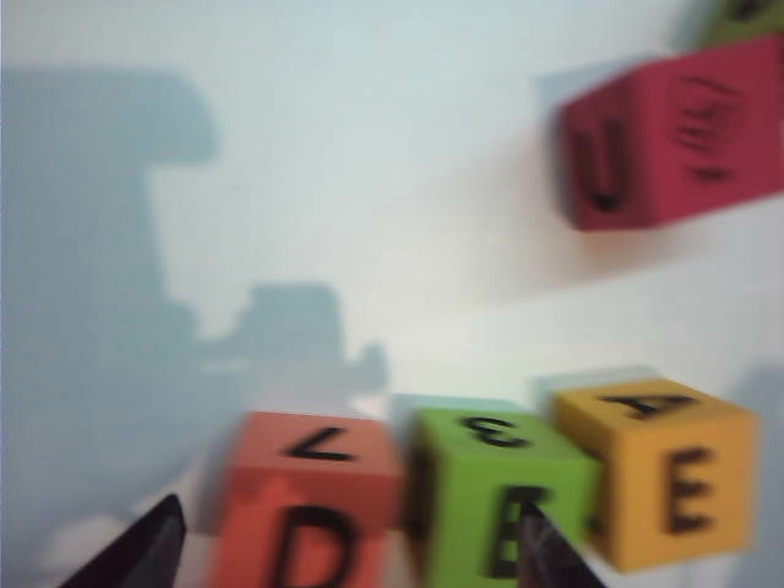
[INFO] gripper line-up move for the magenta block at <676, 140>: Right by 9.1 cm, then up by 3.8 cm.
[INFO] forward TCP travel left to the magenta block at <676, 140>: 10.7 cm.
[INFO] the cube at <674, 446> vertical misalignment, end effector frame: Down by 5.3 cm.
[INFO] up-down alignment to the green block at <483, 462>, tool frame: Down by 5.0 cm.
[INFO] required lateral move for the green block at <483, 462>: Right.
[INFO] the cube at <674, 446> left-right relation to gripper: Right.
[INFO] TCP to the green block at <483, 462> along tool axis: 6.1 cm.
